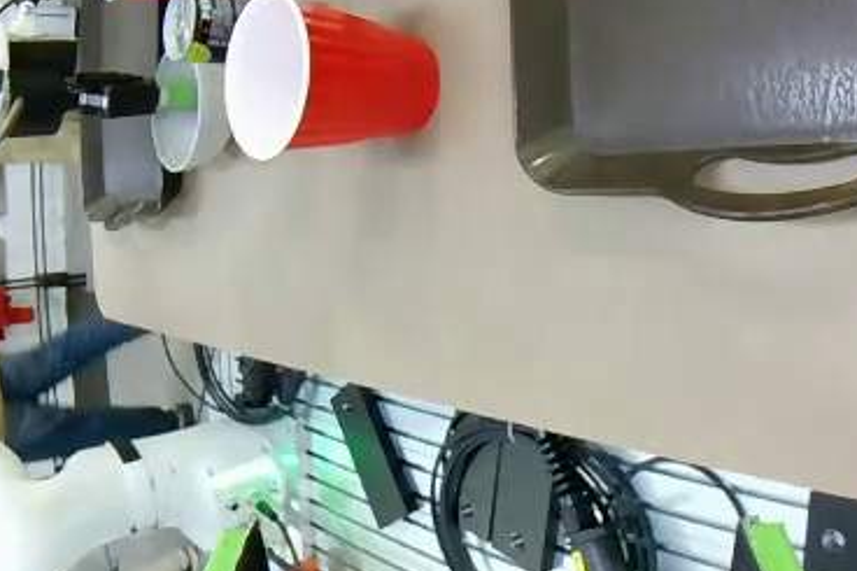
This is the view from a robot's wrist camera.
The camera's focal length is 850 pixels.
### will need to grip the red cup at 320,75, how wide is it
About 3.2 inches across.

